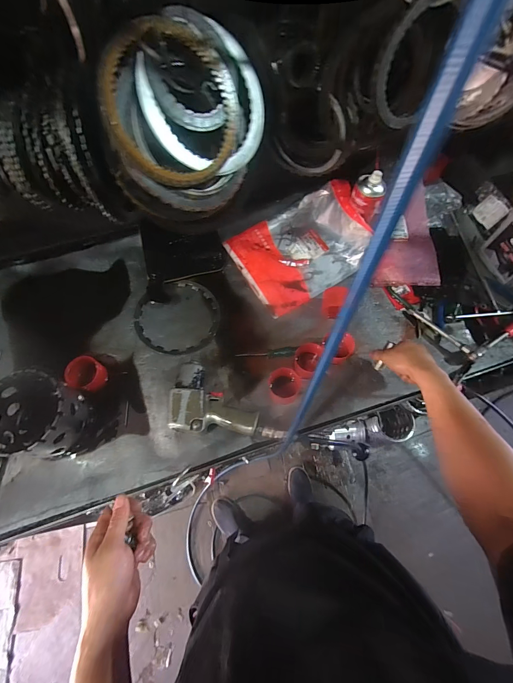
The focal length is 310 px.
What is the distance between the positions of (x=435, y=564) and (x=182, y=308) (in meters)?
1.374

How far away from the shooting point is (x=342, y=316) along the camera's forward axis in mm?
242

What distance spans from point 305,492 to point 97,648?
3.501ft

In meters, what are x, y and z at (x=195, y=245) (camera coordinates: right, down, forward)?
(-0.151, -0.237, 0.771)

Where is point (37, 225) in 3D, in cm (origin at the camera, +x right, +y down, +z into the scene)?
(-51.4, -27.2, 73.2)

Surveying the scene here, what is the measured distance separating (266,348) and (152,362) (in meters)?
0.252

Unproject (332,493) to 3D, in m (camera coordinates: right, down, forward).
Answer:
(0.315, 0.634, 1.298)

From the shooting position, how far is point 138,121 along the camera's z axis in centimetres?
38.4

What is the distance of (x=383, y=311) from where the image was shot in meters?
0.734

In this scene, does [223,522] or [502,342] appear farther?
[223,522]

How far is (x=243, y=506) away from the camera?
1276 mm

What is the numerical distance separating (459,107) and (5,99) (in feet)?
2.560

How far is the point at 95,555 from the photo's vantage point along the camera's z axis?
362 millimetres

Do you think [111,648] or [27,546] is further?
[27,546]

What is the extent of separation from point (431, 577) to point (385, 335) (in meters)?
1.131

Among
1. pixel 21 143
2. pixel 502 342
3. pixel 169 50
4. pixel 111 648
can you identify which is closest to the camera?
pixel 111 648

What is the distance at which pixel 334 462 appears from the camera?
1.327 metres

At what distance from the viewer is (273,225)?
2.678 feet

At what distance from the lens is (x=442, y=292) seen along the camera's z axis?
72.5cm

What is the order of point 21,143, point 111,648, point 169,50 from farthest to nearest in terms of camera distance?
point 21,143, point 169,50, point 111,648

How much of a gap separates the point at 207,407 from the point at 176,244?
15.93 inches

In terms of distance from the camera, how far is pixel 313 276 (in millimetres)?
760
